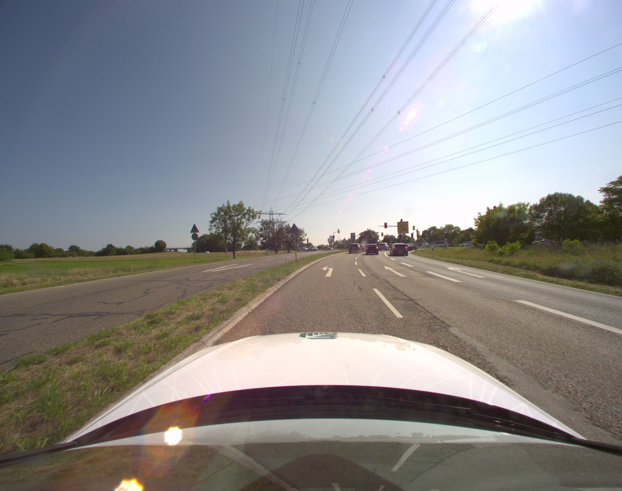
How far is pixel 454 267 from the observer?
13600 mm

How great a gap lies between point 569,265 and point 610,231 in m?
29.2

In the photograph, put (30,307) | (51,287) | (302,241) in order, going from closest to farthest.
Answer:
(30,307)
(51,287)
(302,241)

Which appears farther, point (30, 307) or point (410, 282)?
point (410, 282)

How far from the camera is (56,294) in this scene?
7.68 meters

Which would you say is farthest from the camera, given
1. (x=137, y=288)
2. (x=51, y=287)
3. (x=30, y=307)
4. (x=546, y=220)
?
(x=546, y=220)

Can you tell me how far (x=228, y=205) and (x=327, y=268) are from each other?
1869 cm

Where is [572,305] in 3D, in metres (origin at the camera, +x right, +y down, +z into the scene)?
(6.10, 1.43, 5.52)

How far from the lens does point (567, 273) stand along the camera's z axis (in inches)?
415

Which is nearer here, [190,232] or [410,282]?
[410,282]

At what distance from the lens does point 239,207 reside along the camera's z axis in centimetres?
2788

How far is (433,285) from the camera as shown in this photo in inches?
322

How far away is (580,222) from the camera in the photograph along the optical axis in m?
32.3

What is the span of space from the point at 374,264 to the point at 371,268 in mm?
3095

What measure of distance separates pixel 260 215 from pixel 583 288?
28203 millimetres

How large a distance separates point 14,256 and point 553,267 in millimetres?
112804

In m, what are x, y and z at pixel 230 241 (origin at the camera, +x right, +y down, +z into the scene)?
(-10.45, -0.37, 28.58)

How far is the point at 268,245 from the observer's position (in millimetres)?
40780

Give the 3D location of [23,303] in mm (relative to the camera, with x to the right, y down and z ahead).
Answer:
(-8170, 1647, 6508)

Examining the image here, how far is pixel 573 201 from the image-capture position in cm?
3266

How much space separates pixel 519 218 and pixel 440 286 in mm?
36888

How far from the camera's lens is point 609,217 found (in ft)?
95.2

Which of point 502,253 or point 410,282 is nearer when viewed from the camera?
point 410,282
